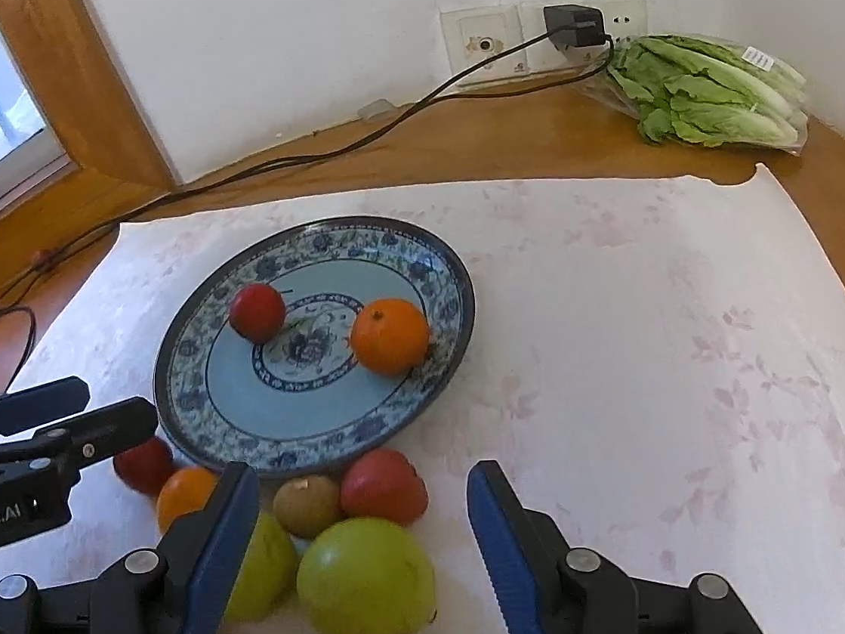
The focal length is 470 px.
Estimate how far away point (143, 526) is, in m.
0.201
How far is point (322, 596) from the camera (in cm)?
12.9
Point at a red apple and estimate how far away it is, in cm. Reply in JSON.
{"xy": [144, 465], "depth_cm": 19.7}
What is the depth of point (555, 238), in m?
0.256
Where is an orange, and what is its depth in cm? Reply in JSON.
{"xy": [392, 336], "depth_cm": 20.0}
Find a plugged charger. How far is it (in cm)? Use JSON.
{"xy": [572, 26], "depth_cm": 33.9}
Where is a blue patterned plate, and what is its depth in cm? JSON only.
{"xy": [291, 408], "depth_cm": 22.2}
